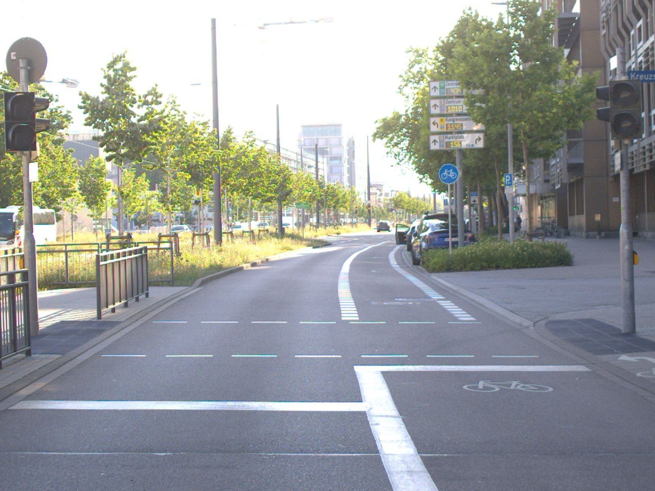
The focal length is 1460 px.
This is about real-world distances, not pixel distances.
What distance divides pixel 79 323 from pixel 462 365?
7151mm

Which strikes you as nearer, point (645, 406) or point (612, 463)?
point (612, 463)

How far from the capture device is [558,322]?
66.9ft

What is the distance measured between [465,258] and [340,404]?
31792mm

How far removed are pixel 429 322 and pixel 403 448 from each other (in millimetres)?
11129

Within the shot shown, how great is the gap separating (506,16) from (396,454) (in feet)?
151

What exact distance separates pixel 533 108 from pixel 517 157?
9.90 m

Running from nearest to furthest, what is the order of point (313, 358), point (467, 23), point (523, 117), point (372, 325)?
point (313, 358), point (372, 325), point (523, 117), point (467, 23)

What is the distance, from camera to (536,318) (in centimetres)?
2143

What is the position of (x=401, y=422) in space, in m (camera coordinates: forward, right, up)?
(10.91, 0.55, -1.31)

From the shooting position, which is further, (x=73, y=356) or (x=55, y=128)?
(x=55, y=128)

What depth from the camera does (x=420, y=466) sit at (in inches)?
358

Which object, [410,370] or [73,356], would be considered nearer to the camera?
[410,370]

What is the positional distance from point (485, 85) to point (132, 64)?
1578 centimetres

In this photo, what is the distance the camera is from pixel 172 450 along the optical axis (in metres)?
9.53

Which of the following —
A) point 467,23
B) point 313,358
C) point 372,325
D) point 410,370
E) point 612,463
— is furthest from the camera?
point 467,23

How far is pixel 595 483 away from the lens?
28.1ft

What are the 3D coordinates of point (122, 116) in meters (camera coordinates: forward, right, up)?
(34.09, -4.80, 3.00)

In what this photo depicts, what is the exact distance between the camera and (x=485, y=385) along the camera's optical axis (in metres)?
13.1

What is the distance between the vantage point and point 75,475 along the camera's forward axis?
340 inches

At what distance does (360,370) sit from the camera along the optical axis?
47.4 feet

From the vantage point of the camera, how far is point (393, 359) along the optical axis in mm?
15640

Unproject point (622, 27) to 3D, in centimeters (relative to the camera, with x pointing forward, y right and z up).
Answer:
(7553, 1517, 1118)
